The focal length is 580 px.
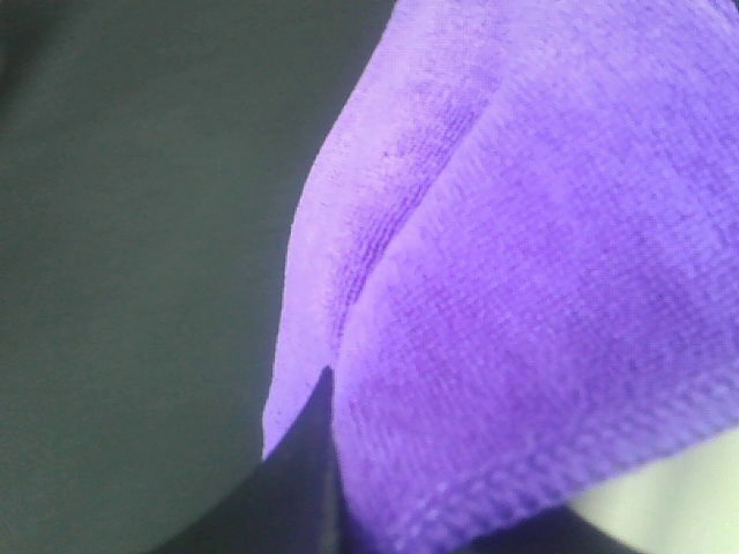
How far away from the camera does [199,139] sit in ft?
1.66

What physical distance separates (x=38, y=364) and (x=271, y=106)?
0.918 feet

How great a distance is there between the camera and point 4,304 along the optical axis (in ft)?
1.53

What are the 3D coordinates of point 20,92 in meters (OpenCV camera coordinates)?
(-0.320, -0.151, 0.534)

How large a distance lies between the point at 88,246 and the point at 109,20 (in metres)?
0.23

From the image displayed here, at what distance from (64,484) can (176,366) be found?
108 mm

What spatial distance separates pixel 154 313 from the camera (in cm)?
45.4

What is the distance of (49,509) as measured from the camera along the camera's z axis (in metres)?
0.41

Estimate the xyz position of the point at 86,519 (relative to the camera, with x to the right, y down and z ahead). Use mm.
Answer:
(-196, 182, 403)

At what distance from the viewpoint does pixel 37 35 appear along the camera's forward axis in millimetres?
556

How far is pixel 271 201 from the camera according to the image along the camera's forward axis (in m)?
0.48

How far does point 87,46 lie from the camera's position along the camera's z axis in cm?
54.8

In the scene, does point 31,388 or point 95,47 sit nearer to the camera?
point 31,388

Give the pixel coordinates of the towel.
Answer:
[532,278]

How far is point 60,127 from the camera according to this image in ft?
1.70

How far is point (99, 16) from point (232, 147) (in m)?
0.21

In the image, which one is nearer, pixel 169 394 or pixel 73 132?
pixel 169 394
